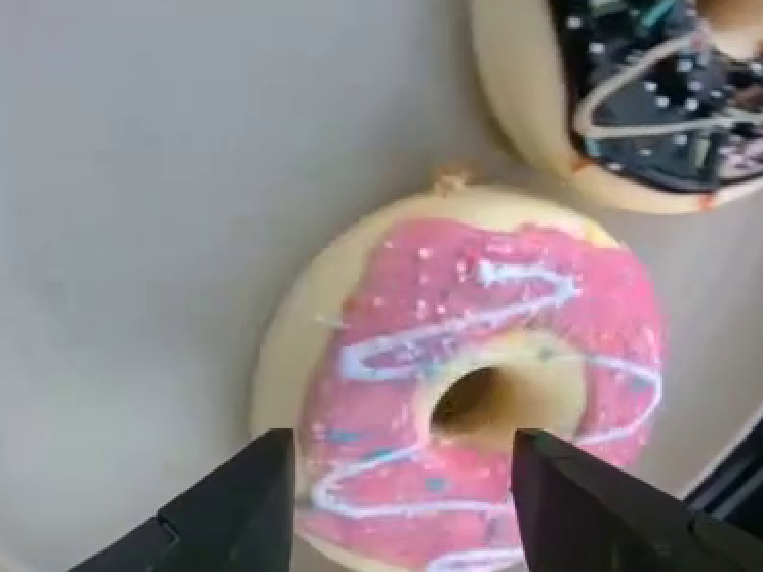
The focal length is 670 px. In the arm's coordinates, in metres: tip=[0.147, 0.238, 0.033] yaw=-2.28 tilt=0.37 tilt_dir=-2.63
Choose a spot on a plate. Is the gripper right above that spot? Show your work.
Plate: at (11, 253)
Where the gripper would land: (393, 428)
Error right in the image ≈ -0.056 m
Error up in the image ≈ 0.033 m
Image right, in the arm's axes = (cos(yaw), sin(yaw)) = (cos(-2.28), sin(-2.28)) = (-0.651, -0.759)
Image up, in the arm's axes = (-sin(yaw), cos(yaw)) = (0.759, -0.651)
Move = error right × image right + error up × image up = -0.056 × (-0.651, -0.759) + 0.033 × (0.759, -0.651) = (0.062, 0.021) m
Target = tip + move = (0.147, 0.238) + (0.062, 0.021) = (0.209, 0.259) m
Length of the move = √(0.062² + 0.021²) = 0.065 m
Lined up (within 0.02 m)? 0.065 ≥ 0.02, so no
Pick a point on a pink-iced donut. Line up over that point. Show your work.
Pink-iced donut: at (483, 396)
Where the gripper would land: (393, 428)
Error right in the image ≈ 0.025 m
Error up in the image ≈ -0.005 m (measured in the arm's xy plane; from this camera angle, the point appears above the landing spot)
Image right, in the arm's axes = (cos(yaw), sin(yaw)) = (cos(-2.28), sin(-2.28)) = (-0.651, -0.759)
Image up, in the arm's axes = (-sin(yaw), cos(yaw)) = (0.759, -0.651)
Move = error right × image right + error up × image up = 0.025 × (-0.651, -0.759) + (-0.005) × (0.759, -0.651) = (-0.020, -0.016) m
Target = tip + move = (0.147, 0.238) + (-0.020, -0.016) = (0.127, 0.222) m
Length of the move = √((-0.020)² + (-0.016)²) = 0.026 m
Lined up before the move (within 0.02 m)? 0.026 ≥ 0.02, so no
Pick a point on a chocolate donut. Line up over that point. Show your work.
Chocolate donut: at (729, 66)
Where the gripper would land: (393, 428)
Error right in the image ≈ 0.058 m
Error up in the image ≈ 0.058 m
Image right, in the arm's axes = (cos(yaw), sin(yaw)) = (cos(-2.28), sin(-2.28)) = (-0.651, -0.759)
Image up, in the arm's axes = (-sin(yaw), cos(yaw)) = (0.759, -0.651)
Move = error right × image right + error up × image up = 0.058 × (-0.651, -0.759) + 0.058 × (0.759, -0.651) = (0.006, -0.082) m
Target = tip + move = (0.147, 0.238) + (0.006, -0.082) = (0.153, 0.156) m
Length of the move = √(0.006² + (-0.082)²) = 0.082 m
Lined up before the move (within 0.02 m)? 0.082 ≥ 0.02, so no
